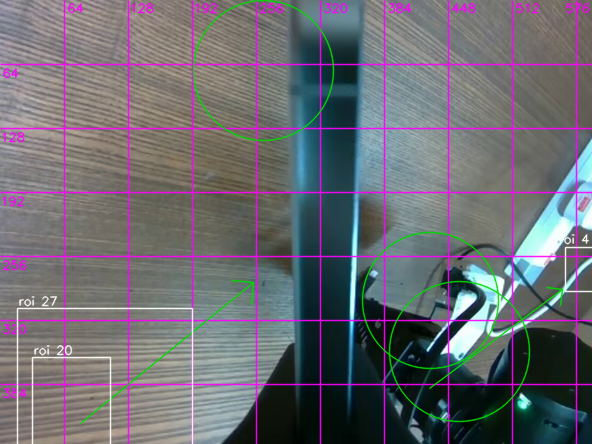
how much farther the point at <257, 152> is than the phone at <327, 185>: 217 mm
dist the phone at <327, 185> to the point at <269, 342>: 336 mm
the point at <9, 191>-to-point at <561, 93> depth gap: 166 mm
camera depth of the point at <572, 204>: 446 mm
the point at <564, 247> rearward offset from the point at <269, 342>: 194 mm
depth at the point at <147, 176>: 246 mm
